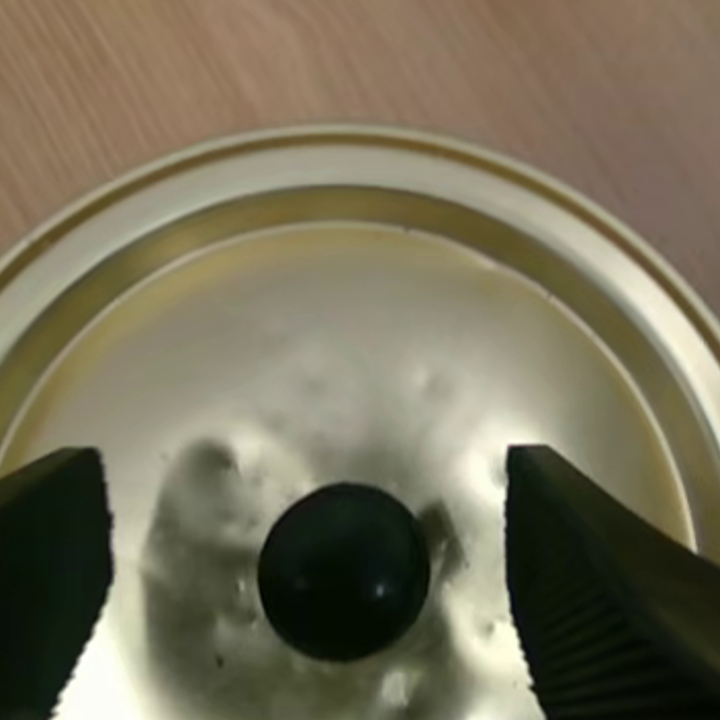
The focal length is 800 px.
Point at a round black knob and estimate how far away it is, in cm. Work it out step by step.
Location: (342, 561)
Opposite edges: (343, 483), (343, 659)
Size in the image = 659 - 483 = 176 px
Physical size ≈ 2.7 cm
Depth = focal length * physical size / size in the image = 800 * 2.7 / 176 = 12.3 cm
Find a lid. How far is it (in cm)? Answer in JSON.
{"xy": [268, 320], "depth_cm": 15.6}
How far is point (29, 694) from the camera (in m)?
0.100
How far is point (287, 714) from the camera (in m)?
0.132
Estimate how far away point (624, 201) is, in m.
0.244
